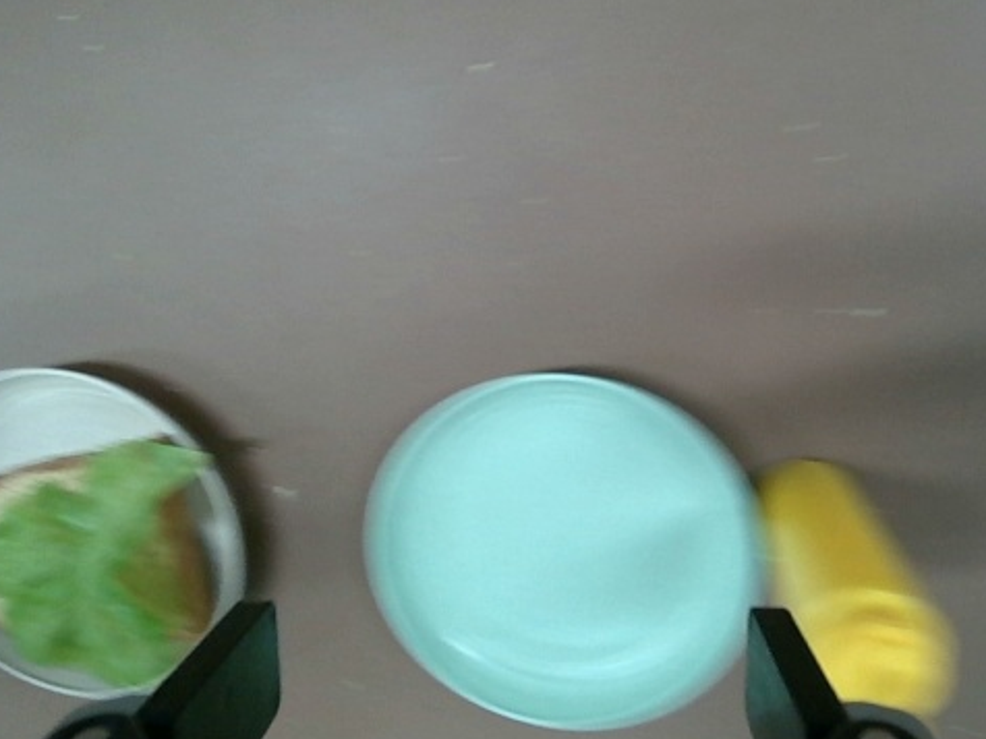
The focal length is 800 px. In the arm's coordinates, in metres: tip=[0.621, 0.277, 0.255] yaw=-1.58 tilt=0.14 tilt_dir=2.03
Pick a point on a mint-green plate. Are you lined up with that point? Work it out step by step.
Mint-green plate: pixel (564, 543)
Where the gripper would land: (609, 362)
Error right in the image: about -0.025 m
Error up in the image: about -0.100 m
Image right, in the arm's axes = (cos(yaw), sin(yaw)) = (cos(-1.58), sin(-1.58)) = (-0.009, -1.000)
Image up, in the arm's axes = (-sin(yaw), cos(yaw)) = (1.000, -0.009)
Move = error right * image right + error up * image up = -0.025 * (-0.009, -1.000) + (-0.100) * (1.000, -0.009) = (-0.100, 0.026) m
Goal = tip + move = (0.621, 0.277) + (-0.100, 0.026) = (0.521, 0.303) m
Distance to move = sqrt((-0.100)^2 + 0.026^2) = 0.103 m
Lined up (within 0.02 m)? 0.103 >= 0.02, so no
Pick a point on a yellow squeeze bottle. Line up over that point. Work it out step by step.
Yellow squeeze bottle: pixel (883, 642)
Where the gripper would land: (609, 362)
Error right in the image: about 0.104 m
Error up in the image: about -0.064 m
Image right, in the arm's axes = (cos(yaw), sin(yaw)) = (cos(-1.58), sin(-1.58)) = (-0.009, -1.000)
Image up, in the arm's axes = (-sin(yaw), cos(yaw)) = (1.000, -0.009)
Move = error right * image right + error up * image up = 0.104 * (-0.009, -1.000) + (-0.064) * (1.000, -0.009) = (-0.065, -0.103) m
Goal = tip + move = (0.621, 0.277) + (-0.065, -0.103) = (0.556, 0.174) m
Distance to move = sqrt((-0.065)^2 + (-0.103)^2) = 0.122 m
Lined up before moving (within 0.02 m)? 0.122 >= 0.02, so no
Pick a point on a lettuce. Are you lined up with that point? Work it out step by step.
Lettuce: pixel (85, 584)
Where the gripper would land: (609, 362)
Error right in the image: about -0.294 m
Error up in the image: about -0.129 m
Image right, in the arm's axes = (cos(yaw), sin(yaw)) = (cos(-1.58), sin(-1.58)) = (-0.009, -1.000)
Image up, in the arm's axes = (-sin(yaw), cos(yaw)) = (1.000, -0.009)
Move = error right * image right + error up * image up = -0.294 * (-0.009, -1.000) + (-0.129) * (1.000, -0.009) = (-0.126, 0.295) m
Goal = tip + move = (0.621, 0.277) + (-0.126, 0.295) = (0.495, 0.572) m
Distance to move = sqrt((-0.126)^2 + 0.295^2) = 0.321 m
Lined up (within 0.02 m)? 0.321 >= 0.02, so no
